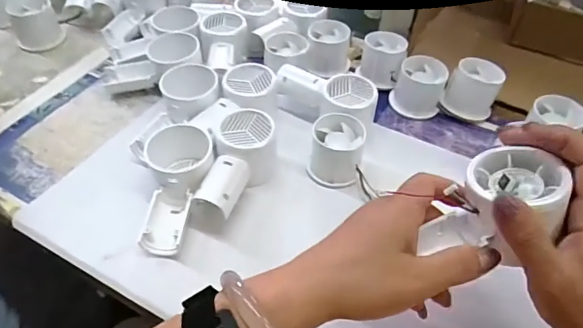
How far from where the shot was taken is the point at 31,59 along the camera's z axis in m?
0.565

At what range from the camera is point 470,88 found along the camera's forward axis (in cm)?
48.9

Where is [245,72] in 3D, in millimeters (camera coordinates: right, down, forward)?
(-49, -98, 473)

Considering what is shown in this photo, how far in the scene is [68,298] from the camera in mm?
616

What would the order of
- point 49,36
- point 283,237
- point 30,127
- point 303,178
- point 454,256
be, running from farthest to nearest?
point 49,36 → point 30,127 → point 303,178 → point 283,237 → point 454,256

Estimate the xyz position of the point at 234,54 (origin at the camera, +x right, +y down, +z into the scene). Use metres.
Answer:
(-0.069, -0.131, 0.529)

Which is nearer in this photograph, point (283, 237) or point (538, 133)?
point (538, 133)

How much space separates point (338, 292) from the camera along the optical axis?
0.770 ft

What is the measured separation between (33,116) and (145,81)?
0.129m

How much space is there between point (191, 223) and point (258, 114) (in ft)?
0.400

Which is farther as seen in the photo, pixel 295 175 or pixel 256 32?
pixel 256 32

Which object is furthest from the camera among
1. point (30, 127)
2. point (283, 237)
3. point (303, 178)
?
point (30, 127)

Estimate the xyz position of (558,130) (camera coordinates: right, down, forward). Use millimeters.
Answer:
(159, -20, 263)

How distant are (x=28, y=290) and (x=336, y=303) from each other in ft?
1.598

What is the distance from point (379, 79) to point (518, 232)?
30.9 centimetres

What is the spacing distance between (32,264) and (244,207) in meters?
0.345

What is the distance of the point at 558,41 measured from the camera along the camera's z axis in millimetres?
582

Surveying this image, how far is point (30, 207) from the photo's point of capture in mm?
413

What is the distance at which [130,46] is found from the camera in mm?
550

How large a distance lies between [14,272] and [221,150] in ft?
1.141

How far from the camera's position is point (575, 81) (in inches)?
22.82

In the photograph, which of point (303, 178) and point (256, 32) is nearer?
point (303, 178)

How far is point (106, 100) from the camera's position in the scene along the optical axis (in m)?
0.515
